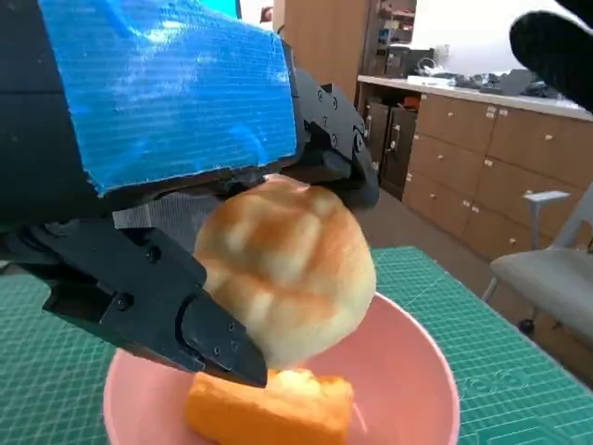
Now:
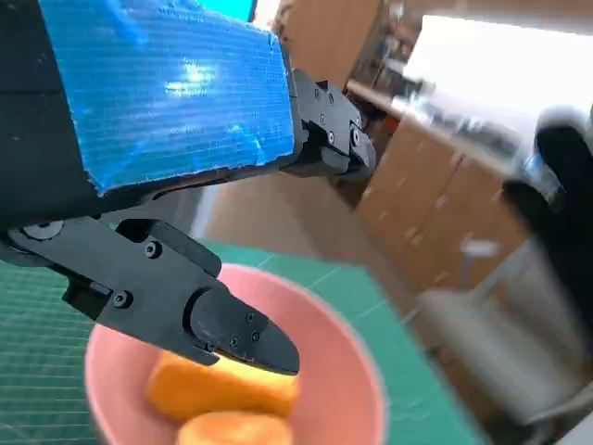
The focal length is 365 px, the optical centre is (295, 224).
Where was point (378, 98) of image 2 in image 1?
[393, 81]
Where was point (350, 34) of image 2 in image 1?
[347, 31]
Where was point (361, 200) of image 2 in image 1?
[405, 187]
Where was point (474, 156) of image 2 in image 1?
[511, 102]
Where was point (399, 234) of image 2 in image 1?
[455, 208]
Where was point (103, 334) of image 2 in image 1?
[120, 365]
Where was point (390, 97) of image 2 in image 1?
[404, 77]
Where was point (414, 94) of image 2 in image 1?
[428, 67]
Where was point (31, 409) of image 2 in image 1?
out of view
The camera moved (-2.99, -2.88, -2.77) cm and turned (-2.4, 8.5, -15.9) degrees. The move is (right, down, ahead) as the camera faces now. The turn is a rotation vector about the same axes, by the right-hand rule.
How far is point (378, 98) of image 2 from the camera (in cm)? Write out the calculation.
In image 1: (393, 81)
Lens distortion: small
Corrected for the turn = (393, 81) rotated by (2.4, -8.5, 15.9) degrees = (375, 93)
Disparity in y = 93 - 98 = -5 px, too small to triangulate
Depth ≈ 271.9 cm
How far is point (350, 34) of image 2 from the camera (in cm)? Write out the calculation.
In image 1: (347, 31)
Lens distortion: small
Corrected for the turn = (347, 31) rotated by (2.4, -8.5, 15.9) degrees = (347, 30)
Disparity in y = 30 - 34 = -4 px, too small to triangulate
Depth ≈ 331.7 cm
